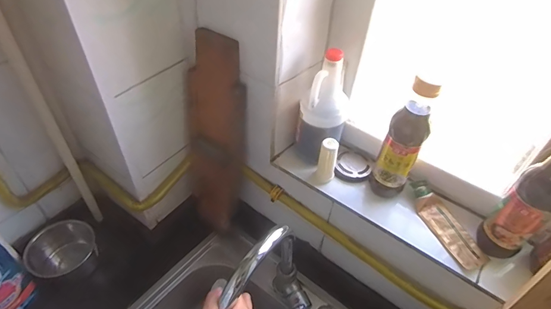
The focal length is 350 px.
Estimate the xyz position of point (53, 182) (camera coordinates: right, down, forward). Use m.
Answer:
(-0.477, 0.059, 0.759)

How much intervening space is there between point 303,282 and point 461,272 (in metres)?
0.36

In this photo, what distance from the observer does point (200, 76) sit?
2.173ft

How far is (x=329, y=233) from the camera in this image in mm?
702

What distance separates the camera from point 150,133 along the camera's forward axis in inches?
26.67

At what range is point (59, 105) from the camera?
2.222 feet

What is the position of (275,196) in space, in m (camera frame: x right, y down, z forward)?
(0.001, 0.087, 0.737)

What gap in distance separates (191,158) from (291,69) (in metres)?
0.32

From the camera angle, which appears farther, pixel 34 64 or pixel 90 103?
pixel 90 103

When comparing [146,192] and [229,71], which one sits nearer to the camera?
[229,71]

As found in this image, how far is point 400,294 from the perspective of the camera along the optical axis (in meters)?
0.71

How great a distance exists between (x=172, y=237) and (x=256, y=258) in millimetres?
420

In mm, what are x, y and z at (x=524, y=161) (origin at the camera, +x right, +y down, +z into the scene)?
(385, 12, 547)

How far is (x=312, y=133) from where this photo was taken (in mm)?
653

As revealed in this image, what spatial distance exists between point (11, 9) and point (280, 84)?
0.43m

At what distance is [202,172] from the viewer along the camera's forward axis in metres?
0.80

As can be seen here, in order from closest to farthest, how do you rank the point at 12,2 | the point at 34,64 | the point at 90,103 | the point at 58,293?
1. the point at 12,2
2. the point at 34,64
3. the point at 90,103
4. the point at 58,293

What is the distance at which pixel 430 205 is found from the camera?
2.093 ft

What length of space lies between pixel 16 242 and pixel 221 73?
590 mm

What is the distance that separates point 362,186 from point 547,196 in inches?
11.18

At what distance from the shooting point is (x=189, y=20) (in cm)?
58.7

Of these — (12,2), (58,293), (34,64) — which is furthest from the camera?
(58,293)
